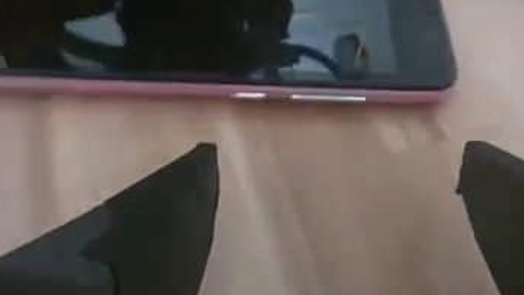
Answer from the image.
Q1. Can you see the phone? True or false?
A1. true

